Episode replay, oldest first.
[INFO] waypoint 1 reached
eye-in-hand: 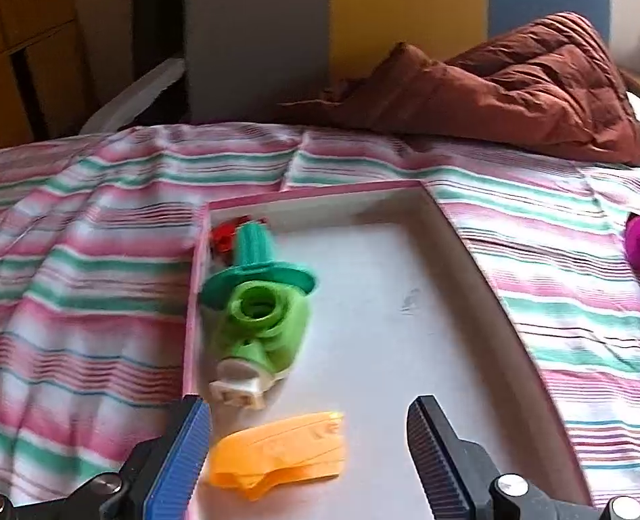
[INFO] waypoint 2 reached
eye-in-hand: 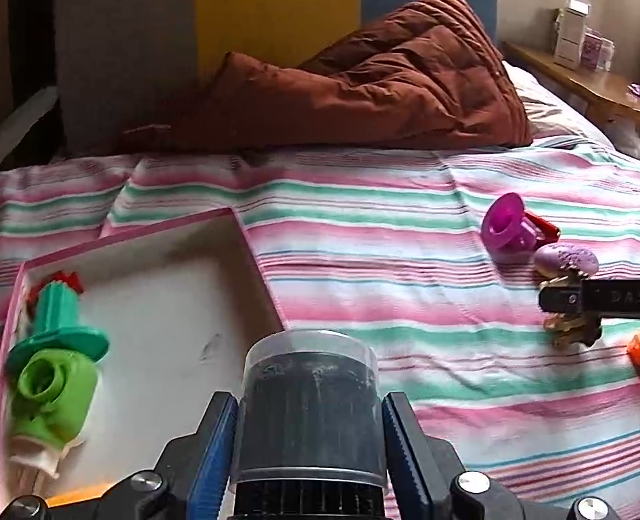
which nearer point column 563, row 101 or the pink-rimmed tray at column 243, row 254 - the pink-rimmed tray at column 243, row 254
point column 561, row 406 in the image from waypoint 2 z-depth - 232 mm
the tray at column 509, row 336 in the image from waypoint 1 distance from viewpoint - 226 mm
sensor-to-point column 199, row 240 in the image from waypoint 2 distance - 323 mm
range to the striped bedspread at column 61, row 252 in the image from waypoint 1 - 330 mm
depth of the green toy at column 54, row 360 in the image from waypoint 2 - 196 mm
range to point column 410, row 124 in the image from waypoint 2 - 457 mm
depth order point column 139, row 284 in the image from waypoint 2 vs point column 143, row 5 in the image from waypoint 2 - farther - point column 143, row 5 in the image from waypoint 2
